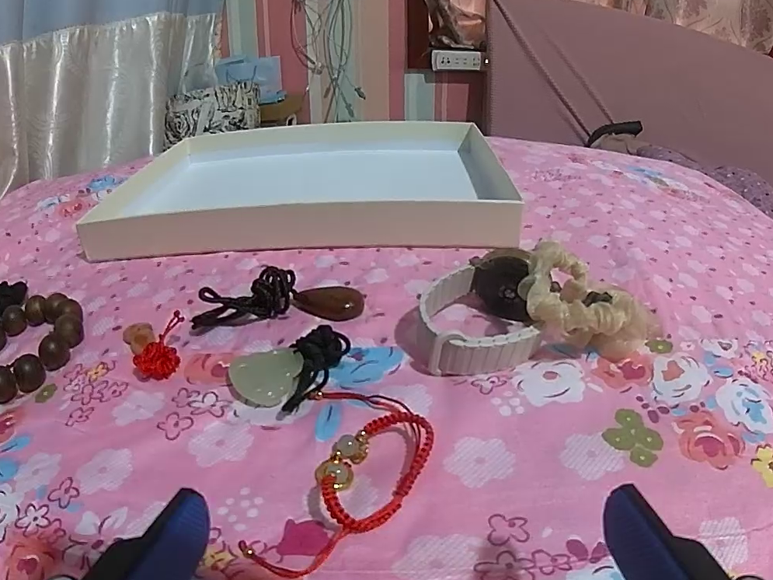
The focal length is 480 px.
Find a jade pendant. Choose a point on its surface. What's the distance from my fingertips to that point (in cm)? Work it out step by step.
Where the fingertips would meet: at (409, 480), depth: about 12.9 cm
Jade pendant: at (266, 375), depth: about 21.2 cm
Forward = object depth - fingertip depth = 21.2 - 12.9 = 8.3 cm
Right of the fingertips: about -6.4 cm
Down from the fingertips: about -2.4 cm
Total distance = sqrt(forward^2 + right^2 + down^2) = sqrt(8.3^2 + (-6.4)^2 + (-2.4)^2) = 10.8 cm
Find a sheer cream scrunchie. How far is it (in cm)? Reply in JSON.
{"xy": [598, 316], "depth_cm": 21.8}
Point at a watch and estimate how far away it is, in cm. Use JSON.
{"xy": [490, 277], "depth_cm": 24.6}
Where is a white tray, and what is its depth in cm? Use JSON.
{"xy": [353, 183], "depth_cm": 41.5}
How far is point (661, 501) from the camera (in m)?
0.157
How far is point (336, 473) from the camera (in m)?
0.173
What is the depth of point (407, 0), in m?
1.111
